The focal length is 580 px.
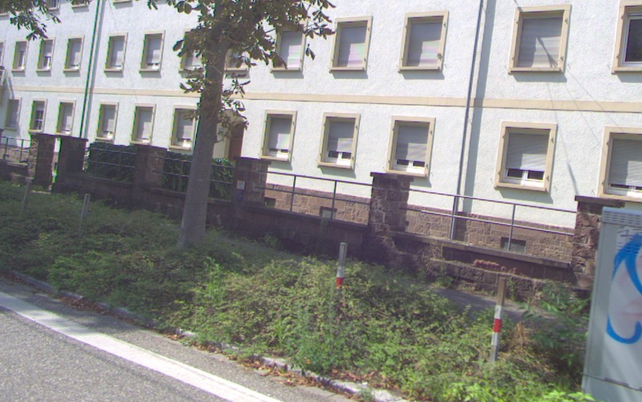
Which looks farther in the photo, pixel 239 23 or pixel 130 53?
pixel 130 53

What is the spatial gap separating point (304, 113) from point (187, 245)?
13.2 meters

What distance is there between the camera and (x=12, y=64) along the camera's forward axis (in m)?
33.9

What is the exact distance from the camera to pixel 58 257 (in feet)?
23.4

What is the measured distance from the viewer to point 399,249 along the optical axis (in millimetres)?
9689

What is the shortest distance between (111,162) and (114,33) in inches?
513

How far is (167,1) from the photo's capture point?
7.12 m

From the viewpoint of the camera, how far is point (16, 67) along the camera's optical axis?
33882 mm

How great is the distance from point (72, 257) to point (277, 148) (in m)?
13.7

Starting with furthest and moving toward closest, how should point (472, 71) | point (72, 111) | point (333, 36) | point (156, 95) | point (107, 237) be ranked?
point (72, 111) → point (156, 95) → point (472, 71) → point (107, 237) → point (333, 36)

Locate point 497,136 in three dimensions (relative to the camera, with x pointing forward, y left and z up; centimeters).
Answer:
(1499, -473, 167)

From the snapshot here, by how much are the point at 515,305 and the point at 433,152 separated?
28.2 ft

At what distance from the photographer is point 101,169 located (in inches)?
658

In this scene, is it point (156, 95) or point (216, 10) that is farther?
point (156, 95)

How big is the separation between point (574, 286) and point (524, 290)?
722 mm

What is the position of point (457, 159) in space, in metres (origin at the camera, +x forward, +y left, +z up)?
(15.73, -3.83, 1.10)

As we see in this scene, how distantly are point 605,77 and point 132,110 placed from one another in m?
19.9

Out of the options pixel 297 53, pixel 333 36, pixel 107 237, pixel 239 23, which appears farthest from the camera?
pixel 297 53

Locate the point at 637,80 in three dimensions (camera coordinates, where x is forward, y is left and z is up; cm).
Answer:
(1266, -747, 275)

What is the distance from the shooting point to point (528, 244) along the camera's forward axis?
14.2 meters

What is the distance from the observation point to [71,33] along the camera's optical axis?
98.4ft

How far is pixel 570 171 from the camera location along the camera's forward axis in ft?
44.7

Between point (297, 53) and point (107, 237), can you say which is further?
point (297, 53)
